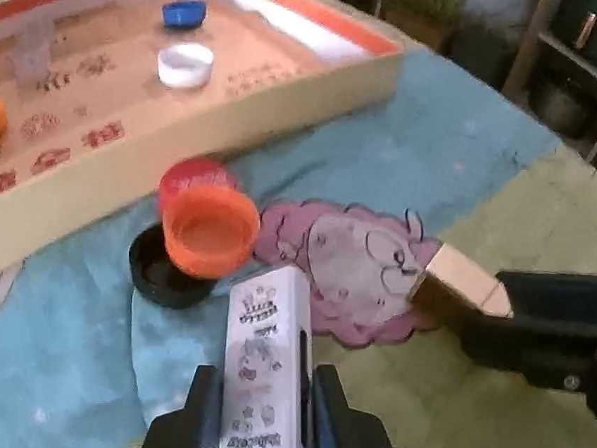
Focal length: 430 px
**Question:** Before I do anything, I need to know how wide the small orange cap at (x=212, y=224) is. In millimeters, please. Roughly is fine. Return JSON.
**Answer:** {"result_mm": 30}

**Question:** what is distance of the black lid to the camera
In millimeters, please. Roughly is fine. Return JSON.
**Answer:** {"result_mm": 136}

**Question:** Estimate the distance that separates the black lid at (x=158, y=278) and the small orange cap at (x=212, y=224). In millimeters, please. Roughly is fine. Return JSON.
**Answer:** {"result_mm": 25}

